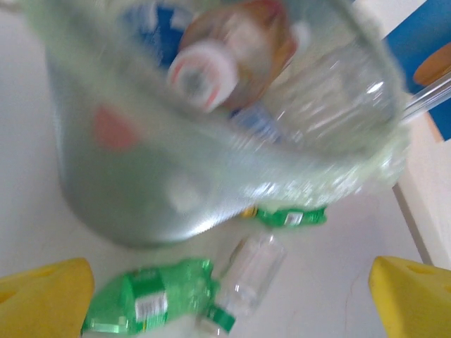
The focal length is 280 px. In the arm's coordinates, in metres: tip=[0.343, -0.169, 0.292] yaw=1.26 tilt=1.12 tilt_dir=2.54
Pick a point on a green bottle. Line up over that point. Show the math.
Green bottle: at (148, 297)
Going straight down, the gripper lands at: (110, 323)
Offset right in the picture ≈ 0.028 m
Offset up in the picture ≈ 0.023 m
Picture right, in the arm's axes = (cos(yaw), sin(yaw)) = (cos(1.26), sin(1.26)) = (0.306, 0.952)
Picture up, in the arm's axes = (-sin(yaw), cos(yaw)) = (-0.952, 0.306)
Move = offset right × picture right + offset up × picture up = 0.028 × (0.306, 0.952) + 0.023 × (-0.952, 0.306) = (-0.013, 0.034) m
Target = tip + move = (0.343, -0.169) + (-0.013, 0.034) = (0.330, -0.135) m
Length of the move = √((-0.013)² + 0.034²) = 0.036 m
Lined up already (within 0.02 m)? 0.036 ≥ 0.02, so no
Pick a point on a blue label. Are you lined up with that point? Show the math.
Blue label: at (158, 24)
Going straight down, the gripper lands at: (110, 323)
Offset right in the picture ≈ -0.038 m (measured in the arm's xy plane; from this camera angle, the point appears right of the landing spot)
Offset up in the picture ≈ 0.153 m
Picture right, in the arm's axes = (cos(yaw), sin(yaw)) = (cos(1.26), sin(1.26)) = (0.306, 0.952)
Picture up, in the arm's axes = (-sin(yaw), cos(yaw)) = (-0.952, 0.306)
Move = offset right × picture right + offset up × picture up = -0.038 × (0.306, 0.952) + 0.153 × (-0.952, 0.306) = (-0.157, 0.011) m
Target = tip + move = (0.343, -0.169) + (-0.157, 0.011) = (0.186, -0.158) m
Length of the move = √((-0.157)² + 0.011²) = 0.157 m
Lined up (within 0.02 m)? 0.157 ≥ 0.02, so no
